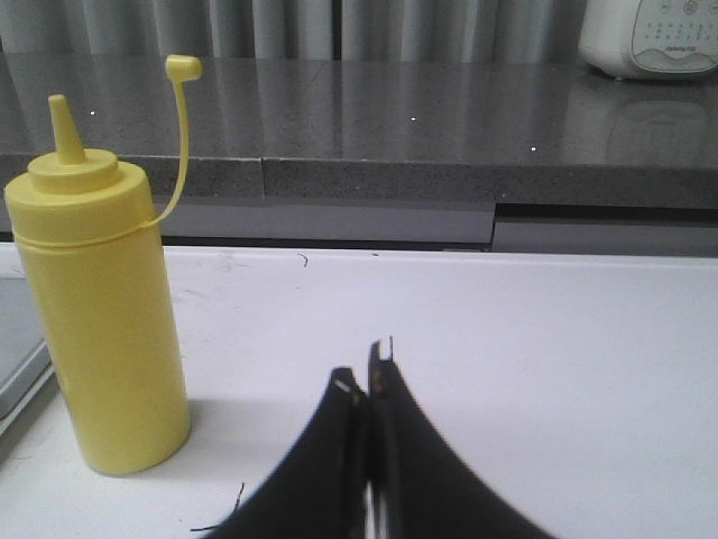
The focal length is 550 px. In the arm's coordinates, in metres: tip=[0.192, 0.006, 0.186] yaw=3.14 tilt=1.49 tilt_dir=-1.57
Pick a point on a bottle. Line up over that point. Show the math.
Bottle: at (107, 321)
Spot straight below the gripper: below the picture
Gap right in the picture ≈ -0.123 m
Gap up in the picture ≈ 0.133 m
Picture right, in the arm's axes = (cos(yaw), sin(yaw)) = (cos(3.14), sin(3.14)) = (-1.000, 0.002)
Picture up, in the arm's axes = (-sin(yaw), cos(yaw)) = (-0.002, -1.000)
Move = gap right × picture right + gap up × picture up = -0.123 × (-1.000, 0.002) + 0.133 × (-0.002, -1.000) = (0.123, -0.133) m
Target = tip + move = (0.192, 0.006) + (0.123, -0.133) = (0.315, -0.127) m
Distance to move = √(0.123² + (-0.133)²) = 0.181 m
Already lined up (within 0.02 m)? 0.181 ≥ 0.02, so no
